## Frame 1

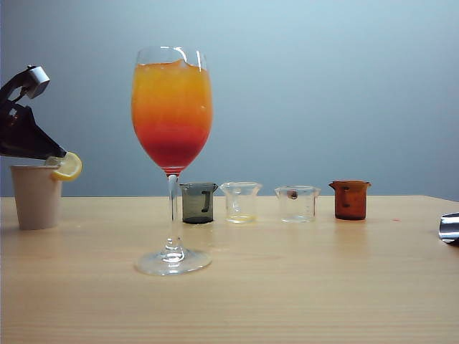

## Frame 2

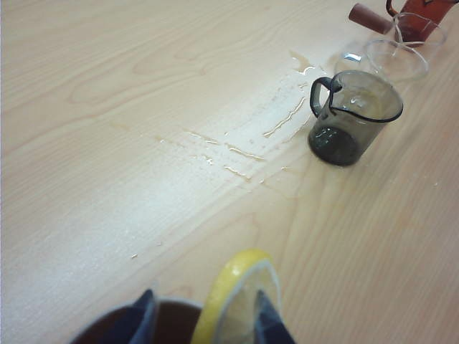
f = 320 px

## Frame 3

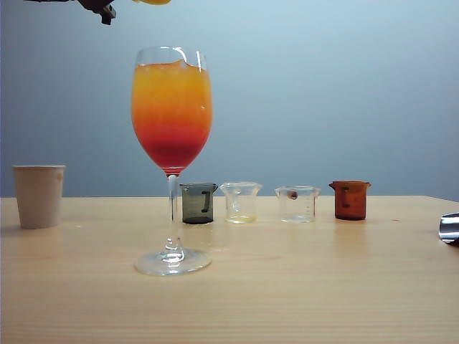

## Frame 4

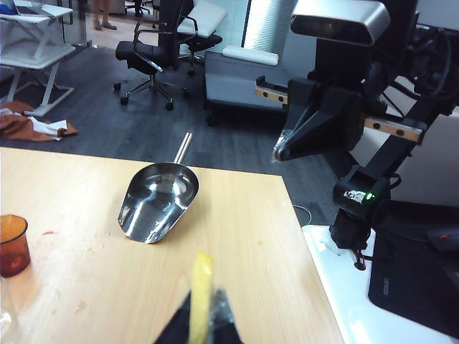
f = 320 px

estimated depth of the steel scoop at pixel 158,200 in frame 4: 60.3 cm
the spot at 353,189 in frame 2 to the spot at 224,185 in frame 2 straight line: 11.2 cm
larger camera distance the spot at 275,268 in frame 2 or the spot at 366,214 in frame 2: the spot at 366,214 in frame 2
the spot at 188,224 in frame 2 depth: 23.5 cm
